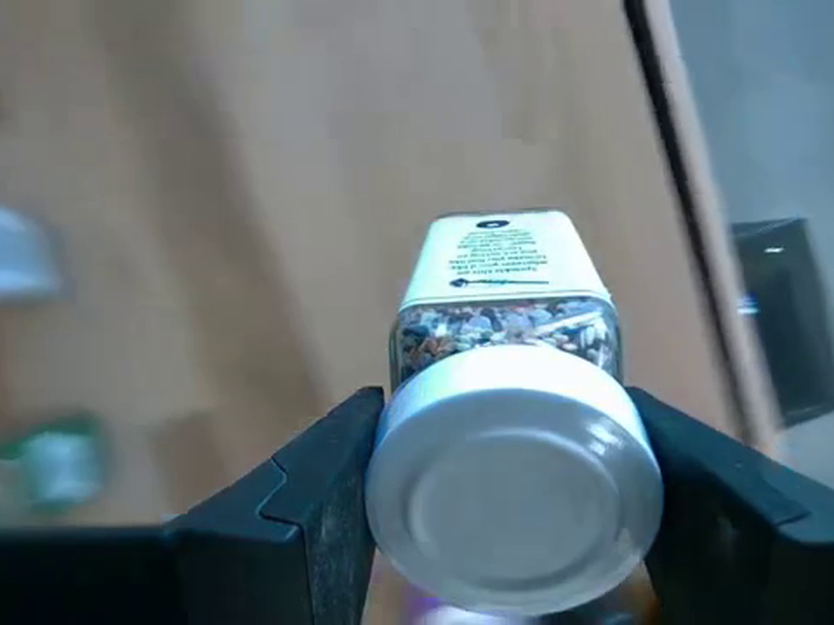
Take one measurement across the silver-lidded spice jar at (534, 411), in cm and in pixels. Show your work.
Actual size: about 3.7 cm
Edge pixels: (386, 411), (635, 411)
Size in the image = 635 - 386 = 249 px
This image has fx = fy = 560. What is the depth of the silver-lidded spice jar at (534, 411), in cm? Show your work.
Depth = focal length * actual size / size in the image = 560 * 3.7 / 249 = 8.3 cm
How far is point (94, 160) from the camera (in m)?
0.300
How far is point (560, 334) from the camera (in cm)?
9.4
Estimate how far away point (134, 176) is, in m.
0.302
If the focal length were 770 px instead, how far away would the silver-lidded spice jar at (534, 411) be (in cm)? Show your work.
Depth = focal length * actual size / size in the image = 770 * 3.7 / 249 = 11.4 cm
